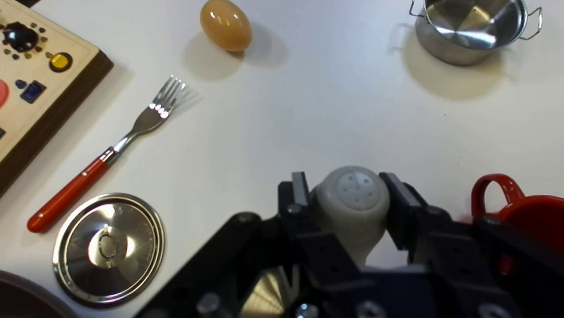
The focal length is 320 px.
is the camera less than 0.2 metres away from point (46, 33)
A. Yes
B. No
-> B
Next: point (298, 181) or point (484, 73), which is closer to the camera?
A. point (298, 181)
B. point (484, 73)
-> A
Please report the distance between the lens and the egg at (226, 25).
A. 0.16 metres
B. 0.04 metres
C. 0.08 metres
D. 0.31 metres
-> D
